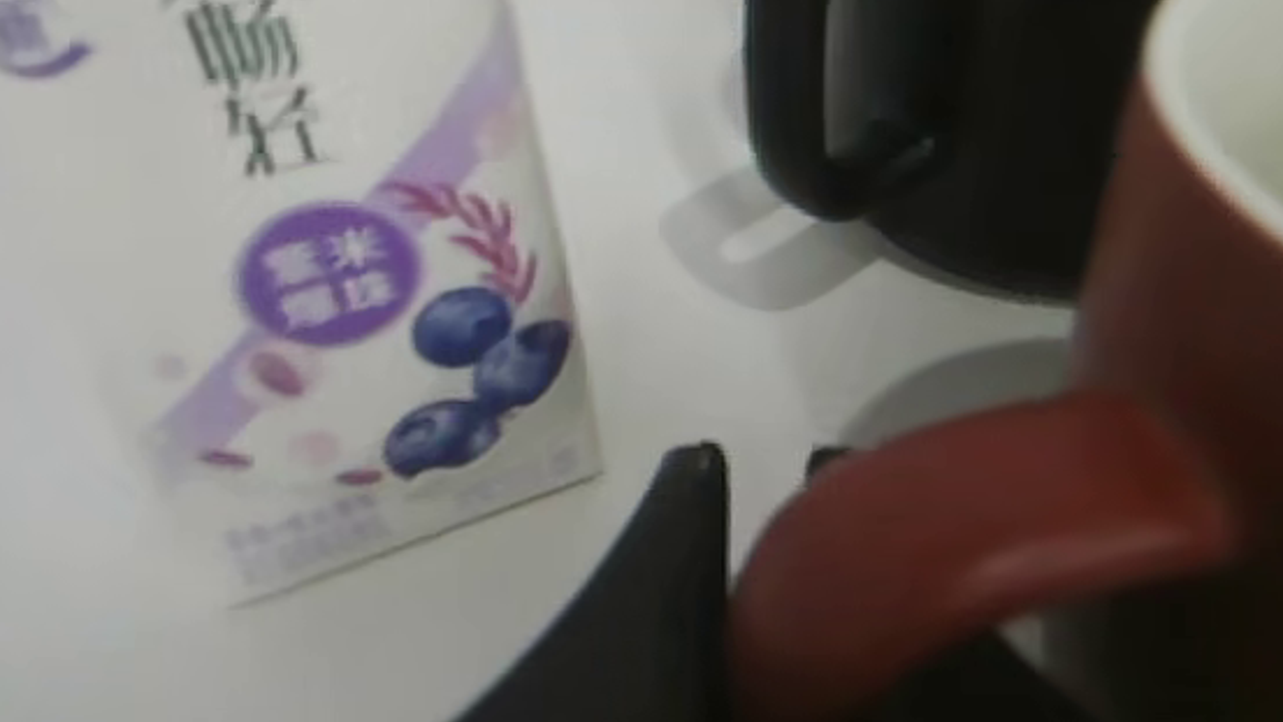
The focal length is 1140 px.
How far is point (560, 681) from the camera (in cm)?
7.6
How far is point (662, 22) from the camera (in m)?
0.282
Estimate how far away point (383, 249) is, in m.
0.128
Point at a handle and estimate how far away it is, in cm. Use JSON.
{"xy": [905, 532], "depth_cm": 7.2}
